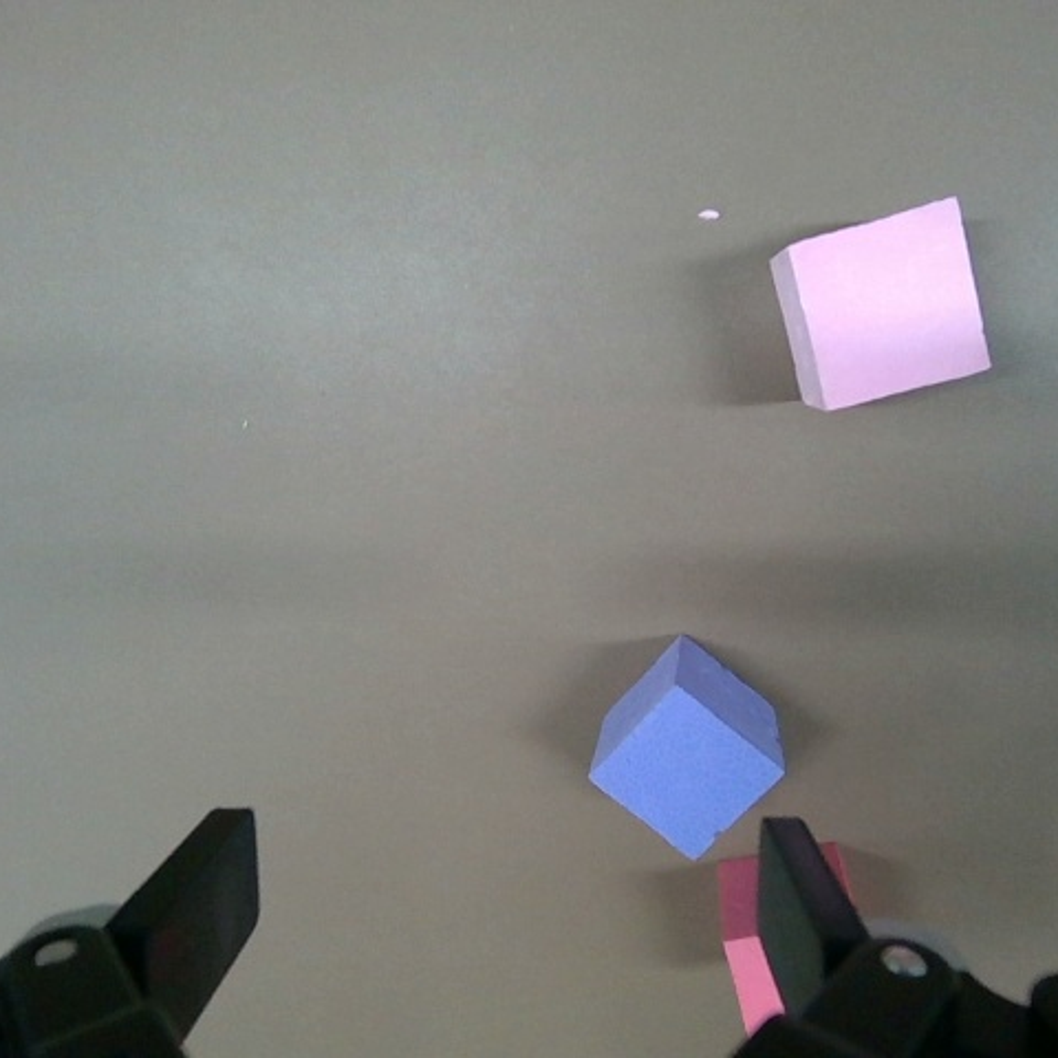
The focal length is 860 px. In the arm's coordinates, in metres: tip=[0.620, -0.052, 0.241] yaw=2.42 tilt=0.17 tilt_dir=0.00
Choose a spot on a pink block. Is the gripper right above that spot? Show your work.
Pink block: at (739, 926)
Where the gripper would land: (609, 564)
Offset right in the picture ≈ 0.062 m
Offset up in the picture ≈ -0.156 m
Picture right, in the arm's axes = (cos(yaw), sin(yaw)) = (cos(2.42), sin(2.42)) = (-0.751, 0.661)
Picture up, in the arm's axes = (-sin(yaw), cos(yaw)) = (-0.661, -0.751)
Move = offset right × picture right + offset up × picture up = 0.062 × (-0.751, 0.661) + (-0.156) × (-0.661, -0.751) = (0.057, 0.158) m
Goal = tip + move = (0.620, -0.052) + (0.057, 0.158) = (0.677, 0.106) m
Distance to move = √(0.057² + 0.158²) = 0.168 m
Lined up (within 0.02 m)? 0.168 ≥ 0.02, so no
